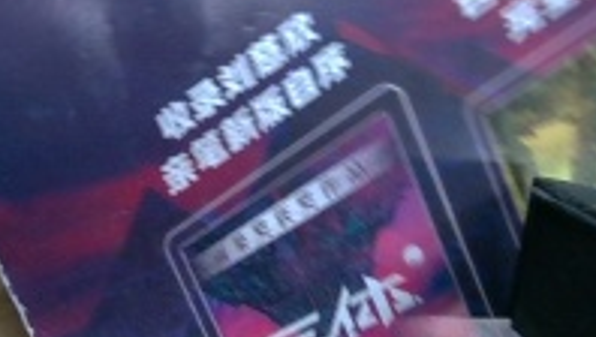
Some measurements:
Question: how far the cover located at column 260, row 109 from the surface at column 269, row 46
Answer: about 9 millimetres

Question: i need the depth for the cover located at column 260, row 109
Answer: about 86 millimetres

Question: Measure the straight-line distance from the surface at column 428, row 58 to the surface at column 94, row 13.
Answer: about 43 millimetres

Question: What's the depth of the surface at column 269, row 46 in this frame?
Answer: about 81 millimetres

